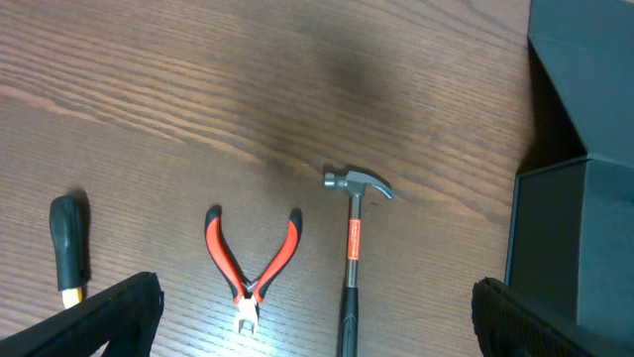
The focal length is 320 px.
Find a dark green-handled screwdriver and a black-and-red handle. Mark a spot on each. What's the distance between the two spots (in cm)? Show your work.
Dark green-handled screwdriver: at (69, 224), depth ≈ 26.1 cm
Black-and-red handle: at (282, 258), depth ≈ 27.8 cm
Gap in the image plane ≈ 17.6 cm
Depth gap = 27.8 - 26.1 = 1.7 cm
Distance = √(gap in the image plane² + depth gap²) = √(17.6² + 1.7²) = 17.7 cm
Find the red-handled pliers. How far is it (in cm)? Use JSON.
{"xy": [248, 291], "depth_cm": 27.7}
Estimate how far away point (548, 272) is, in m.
0.26
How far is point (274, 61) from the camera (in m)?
0.32
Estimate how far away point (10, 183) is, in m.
0.28
